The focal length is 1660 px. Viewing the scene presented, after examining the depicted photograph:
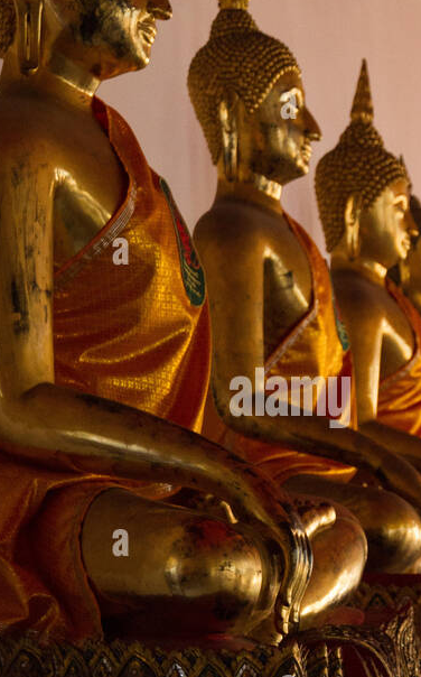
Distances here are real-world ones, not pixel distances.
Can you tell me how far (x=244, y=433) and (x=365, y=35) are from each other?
3.55 metres

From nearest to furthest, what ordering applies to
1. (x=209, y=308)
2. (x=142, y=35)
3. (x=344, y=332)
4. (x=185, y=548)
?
(x=185, y=548) → (x=142, y=35) → (x=209, y=308) → (x=344, y=332)

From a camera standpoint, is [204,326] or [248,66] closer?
[204,326]

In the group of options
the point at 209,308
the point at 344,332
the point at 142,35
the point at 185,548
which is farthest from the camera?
the point at 344,332

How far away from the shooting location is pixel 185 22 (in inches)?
162

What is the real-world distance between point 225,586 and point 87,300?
0.49m

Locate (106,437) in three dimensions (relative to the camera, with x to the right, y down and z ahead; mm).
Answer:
(-133, 127, 2130)

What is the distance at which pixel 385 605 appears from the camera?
296 centimetres

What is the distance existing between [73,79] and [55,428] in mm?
568

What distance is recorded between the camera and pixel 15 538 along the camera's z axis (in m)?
2.16

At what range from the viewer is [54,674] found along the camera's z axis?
2.07 metres

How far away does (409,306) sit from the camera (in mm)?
4015

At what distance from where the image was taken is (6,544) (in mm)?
2149

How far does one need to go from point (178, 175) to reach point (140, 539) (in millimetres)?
2138

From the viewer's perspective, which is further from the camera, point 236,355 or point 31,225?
point 236,355

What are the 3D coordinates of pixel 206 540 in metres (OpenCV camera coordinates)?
(-0.01, 0.25, 2.05)

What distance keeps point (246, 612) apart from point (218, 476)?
6.9 inches

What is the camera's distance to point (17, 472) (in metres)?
2.20

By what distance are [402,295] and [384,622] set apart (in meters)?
1.62

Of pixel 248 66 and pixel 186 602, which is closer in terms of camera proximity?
pixel 186 602

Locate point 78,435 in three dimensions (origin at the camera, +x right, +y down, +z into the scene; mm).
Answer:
(-169, 125, 2138)

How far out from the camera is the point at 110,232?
2.29 m

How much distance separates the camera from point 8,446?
220cm
